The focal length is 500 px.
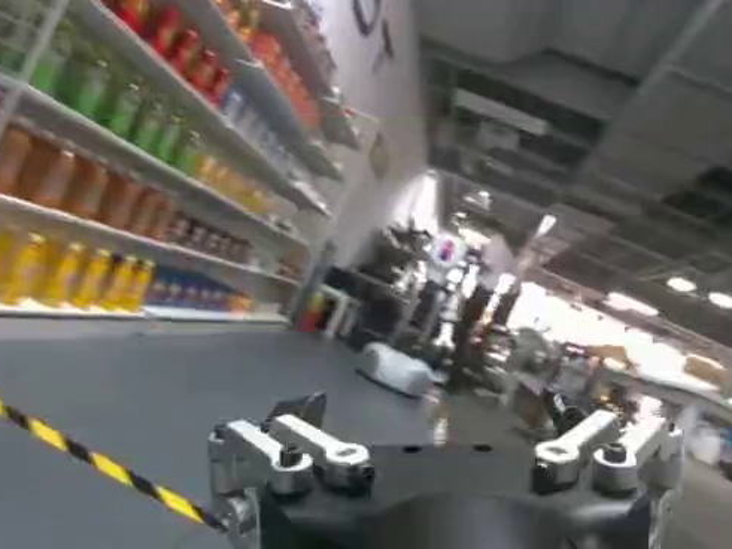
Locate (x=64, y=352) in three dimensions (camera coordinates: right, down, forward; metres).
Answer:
(-1.091, 0.286, 1.900)

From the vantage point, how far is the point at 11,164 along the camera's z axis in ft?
5.311

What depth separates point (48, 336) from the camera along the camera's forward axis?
196.5cm

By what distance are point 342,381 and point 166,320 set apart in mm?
1390

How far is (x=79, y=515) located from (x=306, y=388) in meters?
1.945

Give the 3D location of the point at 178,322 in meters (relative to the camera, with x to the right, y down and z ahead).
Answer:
(-1.029, 0.269, 2.836)

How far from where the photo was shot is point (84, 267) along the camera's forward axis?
2.022 metres

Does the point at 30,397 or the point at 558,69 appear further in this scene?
the point at 558,69

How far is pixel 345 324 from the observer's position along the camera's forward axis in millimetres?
5855

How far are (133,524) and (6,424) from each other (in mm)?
454

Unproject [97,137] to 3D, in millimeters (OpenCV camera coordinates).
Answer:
(-909, -464, 1782)

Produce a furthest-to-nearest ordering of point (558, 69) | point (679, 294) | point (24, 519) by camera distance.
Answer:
point (679, 294) > point (558, 69) > point (24, 519)

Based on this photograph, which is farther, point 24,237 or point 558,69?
point 558,69

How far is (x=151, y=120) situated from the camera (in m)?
2.000

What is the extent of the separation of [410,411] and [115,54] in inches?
108.88

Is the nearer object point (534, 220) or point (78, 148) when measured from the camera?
point (78, 148)

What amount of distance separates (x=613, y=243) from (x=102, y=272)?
6746 mm

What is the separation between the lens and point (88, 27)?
5.265ft

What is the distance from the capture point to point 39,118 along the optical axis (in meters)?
1.619

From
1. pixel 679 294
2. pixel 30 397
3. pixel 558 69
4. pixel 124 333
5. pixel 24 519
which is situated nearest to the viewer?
pixel 24 519

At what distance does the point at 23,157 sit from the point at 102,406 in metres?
0.818

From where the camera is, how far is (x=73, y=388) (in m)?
1.610

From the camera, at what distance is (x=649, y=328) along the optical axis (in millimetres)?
6519
